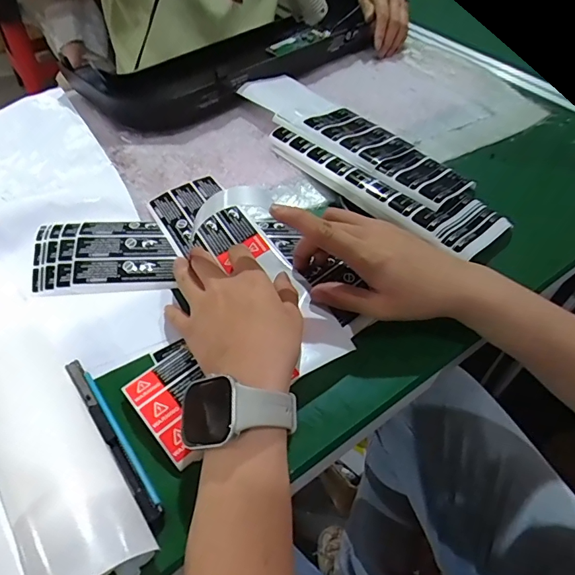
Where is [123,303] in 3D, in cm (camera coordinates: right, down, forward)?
(-14.2, 1.4, 37.7)

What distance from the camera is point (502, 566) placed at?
1.370 ft

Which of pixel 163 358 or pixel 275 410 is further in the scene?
pixel 163 358

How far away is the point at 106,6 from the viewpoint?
0.822 m

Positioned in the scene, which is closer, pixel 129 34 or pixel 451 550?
pixel 451 550

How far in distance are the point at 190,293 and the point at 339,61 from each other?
494 mm

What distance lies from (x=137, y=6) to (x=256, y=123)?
451 mm

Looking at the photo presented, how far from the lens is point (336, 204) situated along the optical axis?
1.502ft

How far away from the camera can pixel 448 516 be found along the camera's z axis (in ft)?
1.527

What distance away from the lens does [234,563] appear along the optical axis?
22.9 centimetres

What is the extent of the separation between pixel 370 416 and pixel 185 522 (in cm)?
14.0

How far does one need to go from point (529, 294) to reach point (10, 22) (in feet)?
7.939

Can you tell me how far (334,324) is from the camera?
34.6cm

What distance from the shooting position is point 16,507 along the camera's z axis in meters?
0.247

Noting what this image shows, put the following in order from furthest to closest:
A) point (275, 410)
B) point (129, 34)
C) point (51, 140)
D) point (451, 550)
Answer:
point (129, 34)
point (51, 140)
point (451, 550)
point (275, 410)

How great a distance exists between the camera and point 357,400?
0.320 meters

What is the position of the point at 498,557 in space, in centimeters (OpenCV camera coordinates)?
(20.5, 26.2, 42.3)

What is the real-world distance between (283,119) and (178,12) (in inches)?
17.07

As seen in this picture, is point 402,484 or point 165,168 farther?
point 402,484

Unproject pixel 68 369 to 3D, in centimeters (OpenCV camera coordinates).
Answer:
(-16.7, 6.3, 33.2)

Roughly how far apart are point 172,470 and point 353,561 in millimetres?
492

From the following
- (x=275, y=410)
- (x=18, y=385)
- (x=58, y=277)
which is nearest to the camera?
(x=275, y=410)

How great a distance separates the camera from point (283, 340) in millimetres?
287
